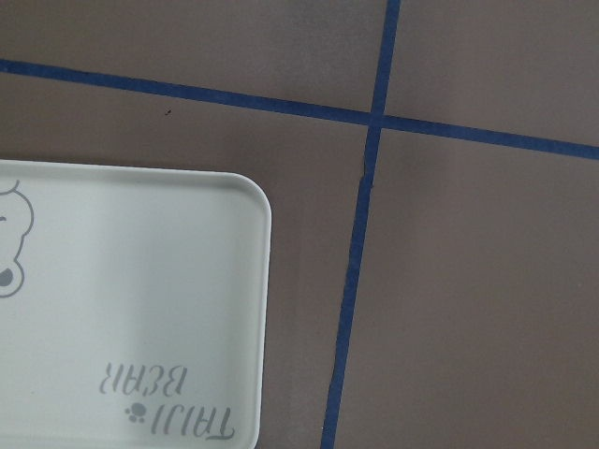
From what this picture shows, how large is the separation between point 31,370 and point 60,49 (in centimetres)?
24.9

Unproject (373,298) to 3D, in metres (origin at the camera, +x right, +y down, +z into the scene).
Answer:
(0.057, 0.059, 0.337)

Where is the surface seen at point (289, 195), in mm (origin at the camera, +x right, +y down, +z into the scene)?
(-9, -22, 335)

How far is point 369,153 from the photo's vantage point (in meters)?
0.34

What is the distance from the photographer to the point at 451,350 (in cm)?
33.8

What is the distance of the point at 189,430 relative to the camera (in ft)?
1.09

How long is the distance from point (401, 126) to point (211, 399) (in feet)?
0.84

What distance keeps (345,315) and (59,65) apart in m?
0.29

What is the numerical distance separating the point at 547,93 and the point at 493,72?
0.150 ft

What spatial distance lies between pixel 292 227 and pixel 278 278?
41 mm

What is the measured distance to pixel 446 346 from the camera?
1.108 feet

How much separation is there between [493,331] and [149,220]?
281 millimetres

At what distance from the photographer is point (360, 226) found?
0.34 m

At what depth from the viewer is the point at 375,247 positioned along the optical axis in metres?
0.34

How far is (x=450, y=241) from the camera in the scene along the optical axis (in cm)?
33.7

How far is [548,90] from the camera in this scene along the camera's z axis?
1.109 feet

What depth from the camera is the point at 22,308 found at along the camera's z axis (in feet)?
1.09

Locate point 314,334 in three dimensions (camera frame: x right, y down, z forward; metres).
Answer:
(0.011, 0.086, 0.335)
